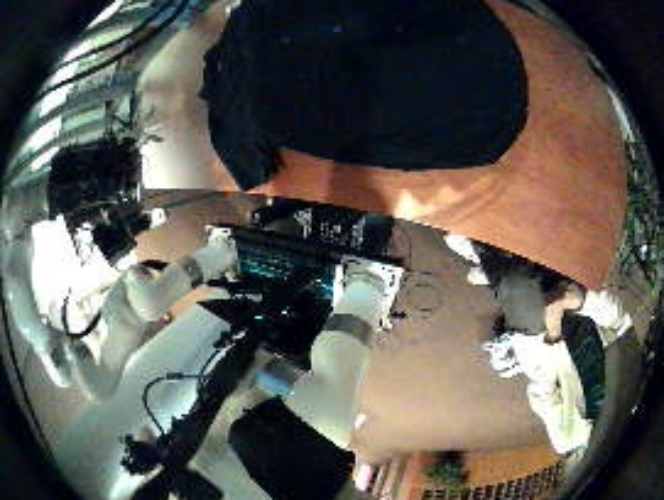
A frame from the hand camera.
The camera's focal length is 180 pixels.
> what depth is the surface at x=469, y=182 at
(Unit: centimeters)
21.7 cm
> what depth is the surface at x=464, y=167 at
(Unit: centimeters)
20.9 cm
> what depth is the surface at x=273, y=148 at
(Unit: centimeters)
30.3 cm
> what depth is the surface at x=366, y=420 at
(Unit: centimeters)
216.6 cm
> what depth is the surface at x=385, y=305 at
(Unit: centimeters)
39.6 cm
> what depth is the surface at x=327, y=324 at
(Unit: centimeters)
28.8 cm
